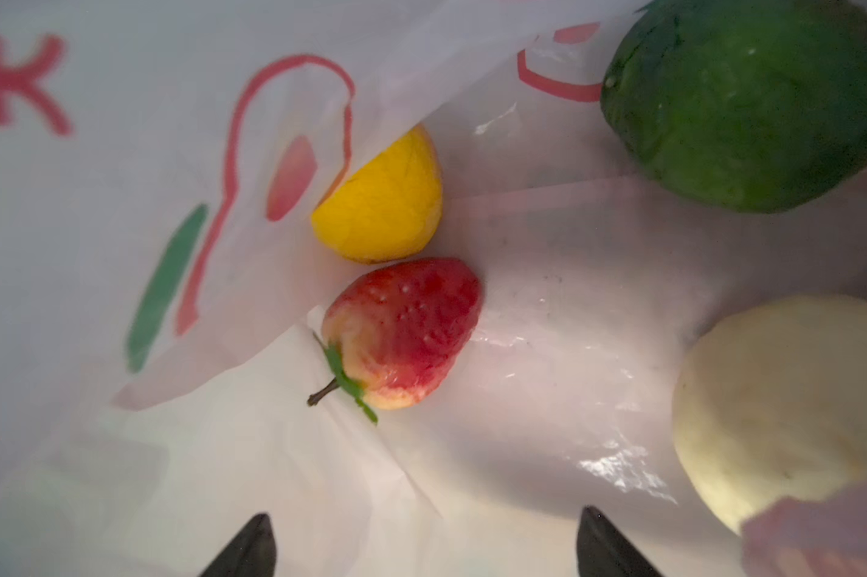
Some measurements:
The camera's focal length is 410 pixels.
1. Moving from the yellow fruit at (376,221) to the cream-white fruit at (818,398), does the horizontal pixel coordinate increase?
yes
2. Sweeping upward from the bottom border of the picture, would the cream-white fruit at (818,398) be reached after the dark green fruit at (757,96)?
no
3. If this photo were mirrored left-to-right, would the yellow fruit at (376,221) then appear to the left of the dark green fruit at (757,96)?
no
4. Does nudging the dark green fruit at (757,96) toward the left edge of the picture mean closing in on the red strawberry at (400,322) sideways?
yes
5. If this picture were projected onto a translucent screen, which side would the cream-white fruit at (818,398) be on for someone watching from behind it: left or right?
left
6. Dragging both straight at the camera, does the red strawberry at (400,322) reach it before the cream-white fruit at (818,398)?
no
